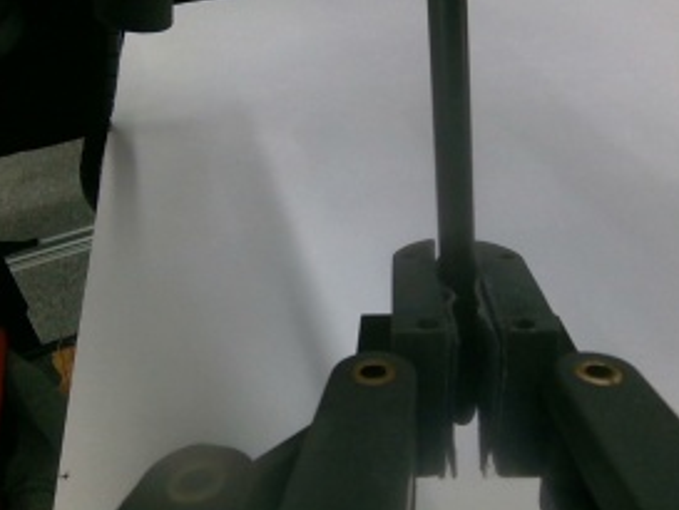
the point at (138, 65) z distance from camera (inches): 15
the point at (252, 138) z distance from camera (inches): 12
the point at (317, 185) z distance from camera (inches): 10
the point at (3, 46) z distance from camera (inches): 12
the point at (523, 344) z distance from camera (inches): 3
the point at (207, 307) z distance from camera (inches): 8
